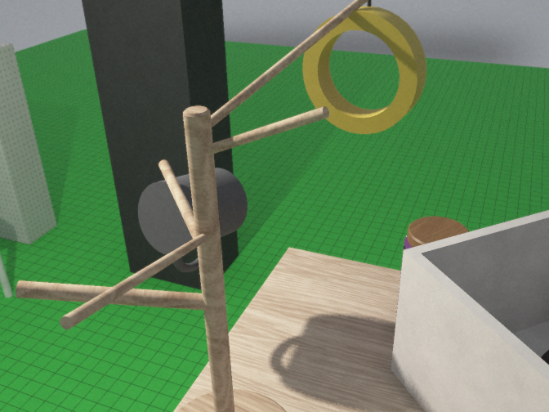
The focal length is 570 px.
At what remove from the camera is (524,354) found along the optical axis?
46.2 centimetres

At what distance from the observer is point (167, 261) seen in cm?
37.9

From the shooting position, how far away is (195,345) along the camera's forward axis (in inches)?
75.66

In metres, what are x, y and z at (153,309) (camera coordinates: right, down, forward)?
(-0.438, 0.375, 2.090)

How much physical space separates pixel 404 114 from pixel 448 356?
24.4cm

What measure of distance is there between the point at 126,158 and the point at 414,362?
1.58 metres

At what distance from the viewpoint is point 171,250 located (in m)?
0.62

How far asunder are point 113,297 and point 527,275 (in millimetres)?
537

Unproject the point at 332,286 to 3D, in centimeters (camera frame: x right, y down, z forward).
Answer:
(8.3, 11.6, 82.6)

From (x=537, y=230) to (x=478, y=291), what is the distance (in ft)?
0.31

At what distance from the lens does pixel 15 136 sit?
2305 mm

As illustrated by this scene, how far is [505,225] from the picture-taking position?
63.4 centimetres

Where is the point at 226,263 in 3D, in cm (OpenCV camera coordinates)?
(-18.9, 22.8, 227.3)

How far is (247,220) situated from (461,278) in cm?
201.6

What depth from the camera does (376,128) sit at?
1.659 ft

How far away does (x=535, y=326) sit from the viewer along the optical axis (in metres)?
0.73

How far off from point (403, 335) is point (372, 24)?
13.42 inches

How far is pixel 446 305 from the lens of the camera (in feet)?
1.79
